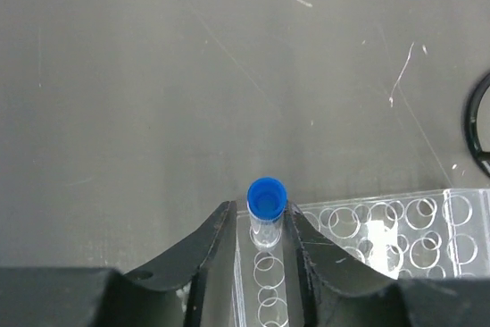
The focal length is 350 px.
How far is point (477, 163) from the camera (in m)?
0.20
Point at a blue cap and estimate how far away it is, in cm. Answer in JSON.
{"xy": [267, 192], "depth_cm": 11.5}
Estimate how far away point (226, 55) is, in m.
0.20
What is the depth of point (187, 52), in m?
0.20
